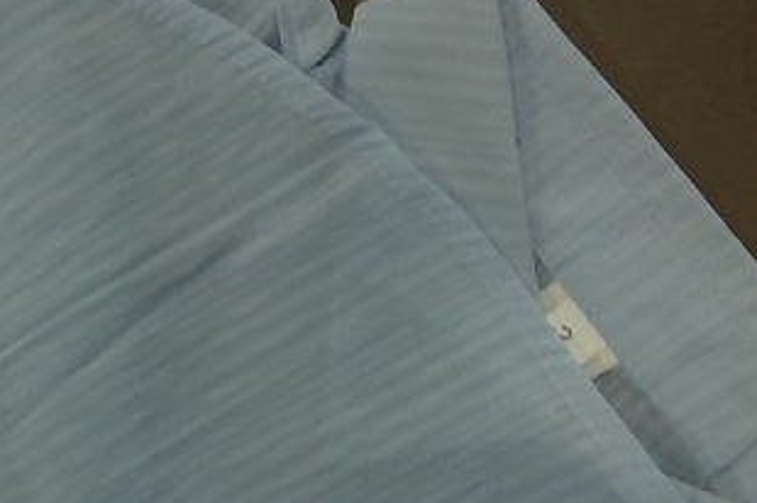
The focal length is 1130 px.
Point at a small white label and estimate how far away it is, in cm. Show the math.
Pixel: (587, 345)
Edge pixels: (544, 288), (605, 370)
Apparent size = sqrt((605 - 544)^2 + (370 - 288)^2) = 102 px
Physical size: about 2.6 cm
Depth = focal length * physical size / apparent size = 1130 * 2.6 / 102 = 28.8 cm
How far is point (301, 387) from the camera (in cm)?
30.6
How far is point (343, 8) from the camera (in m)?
0.298
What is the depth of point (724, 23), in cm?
27.9
